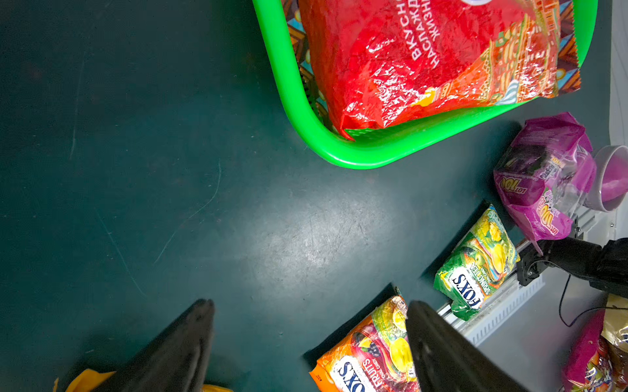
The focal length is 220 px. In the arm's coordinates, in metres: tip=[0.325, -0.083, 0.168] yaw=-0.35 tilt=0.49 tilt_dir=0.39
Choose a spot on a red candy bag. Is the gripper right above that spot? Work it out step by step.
Red candy bag: at (409, 60)
Spot straight below the gripper: (258, 219)
Offset right in the image ≈ 0.096 m
Offset up in the image ≈ 0.127 m
Image right, in the arm's axes = (cos(yaw), sin(yaw)) = (cos(-0.35), sin(-0.35)) = (0.939, -0.343)
Image up, in the arm's axes = (-sin(yaw), cos(yaw)) = (0.343, 0.939)
Move = offset right · image right + offset up · image up = 0.096 · (0.939, -0.343) + 0.127 · (0.343, 0.939) = (0.134, 0.086) m
Goal = tip + move = (0.325, -0.083) + (0.134, 0.086) = (0.459, 0.003) m
Length of the move = √(0.134² + 0.086²) = 0.159 m
Lined up (within 0.02 m)? 0.159 ≥ 0.02, so no
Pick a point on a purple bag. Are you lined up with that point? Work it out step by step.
Purple bag: at (544, 173)
Spot straight below the gripper: (258, 219)
Offset right in the image ≈ 0.395 m
Offset up in the image ≈ 0.039 m
Image right, in the arm's axes = (cos(yaw), sin(yaw)) = (cos(-0.35), sin(-0.35)) = (0.939, -0.343)
Image up, in the arm's axes = (-sin(yaw), cos(yaw)) = (0.343, 0.939)
Move = offset right · image right + offset up · image up = 0.395 · (0.939, -0.343) + 0.039 · (0.343, 0.939) = (0.384, -0.099) m
Goal = tip + move = (0.325, -0.083) + (0.384, -0.099) = (0.709, -0.182) m
Length of the move = √(0.384² + (-0.099)²) = 0.397 m
Lined up (within 0.02 m)? 0.397 ≥ 0.02, so no
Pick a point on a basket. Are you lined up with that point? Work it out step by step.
Basket: at (382, 146)
Spot straight below the gripper: (258, 219)
Offset right in the image ≈ 0.083 m
Offset up in the image ≈ 0.071 m
Image right, in the arm's axes = (cos(yaw), sin(yaw)) = (cos(-0.35), sin(-0.35)) = (0.939, -0.343)
Image up, in the arm's axes = (-sin(yaw), cos(yaw)) = (0.343, 0.939)
Move = offset right · image right + offset up · image up = 0.083 · (0.939, -0.343) + 0.071 · (0.343, 0.939) = (0.102, 0.038) m
Goal = tip + move = (0.325, -0.083) + (0.102, 0.038) = (0.427, -0.045) m
Length of the move = √(0.102² + 0.038²) = 0.109 m
Lined up (within 0.02 m)? 0.109 ≥ 0.02, so no
